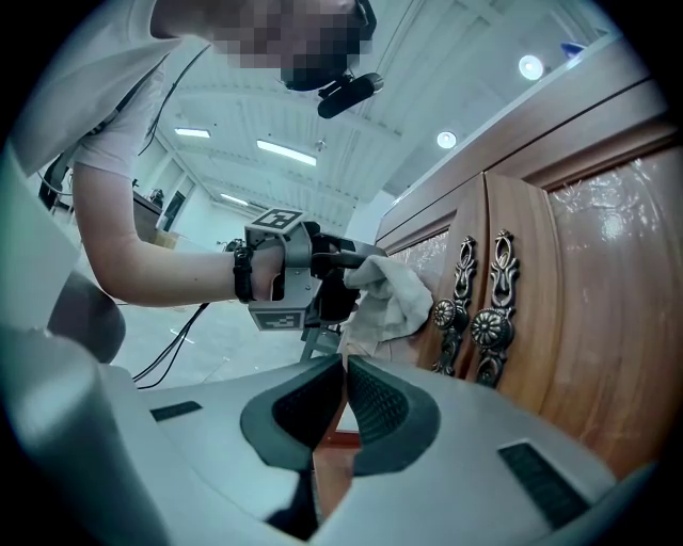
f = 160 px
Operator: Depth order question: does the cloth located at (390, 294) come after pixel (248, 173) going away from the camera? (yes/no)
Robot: No
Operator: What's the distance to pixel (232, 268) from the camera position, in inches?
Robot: 6.1 inches
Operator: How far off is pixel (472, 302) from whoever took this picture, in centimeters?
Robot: 10.0 centimeters
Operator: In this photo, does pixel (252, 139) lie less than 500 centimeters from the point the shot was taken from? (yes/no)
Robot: Yes
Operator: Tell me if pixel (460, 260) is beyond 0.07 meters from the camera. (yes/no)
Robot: Yes
